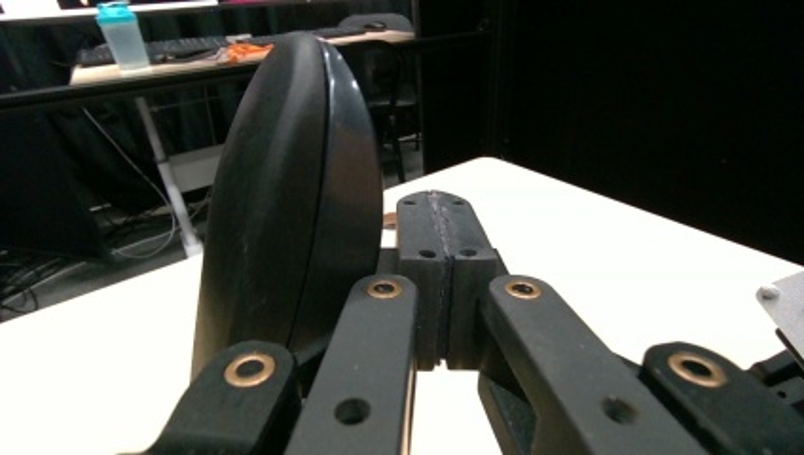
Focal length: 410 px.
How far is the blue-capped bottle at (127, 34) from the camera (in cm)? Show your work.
Real size ≈ 8.5 cm
Edges: (107, 41), (140, 31)
Apparent size = √((140 - 107)² + (41 - 31)²) = 34 px
Depth = focal length · real size / apparent size = 410 · 8.5 / 34 = 102.5 cm
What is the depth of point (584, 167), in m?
1.244
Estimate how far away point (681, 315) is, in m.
0.354
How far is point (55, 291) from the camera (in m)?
1.466
